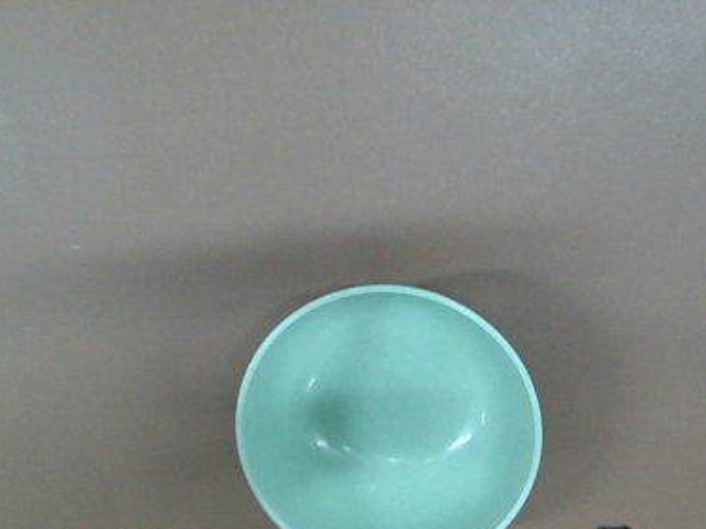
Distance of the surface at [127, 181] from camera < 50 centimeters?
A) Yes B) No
A)
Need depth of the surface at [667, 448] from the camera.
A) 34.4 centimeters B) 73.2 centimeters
A)
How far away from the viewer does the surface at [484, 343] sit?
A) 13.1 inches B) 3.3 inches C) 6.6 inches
A)
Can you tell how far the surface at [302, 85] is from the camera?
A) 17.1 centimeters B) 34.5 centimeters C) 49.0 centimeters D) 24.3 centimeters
B)
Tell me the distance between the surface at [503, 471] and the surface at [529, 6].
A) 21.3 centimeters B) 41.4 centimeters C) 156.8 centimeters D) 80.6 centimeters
A)
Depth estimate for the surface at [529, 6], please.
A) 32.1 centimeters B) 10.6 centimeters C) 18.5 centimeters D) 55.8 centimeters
A)
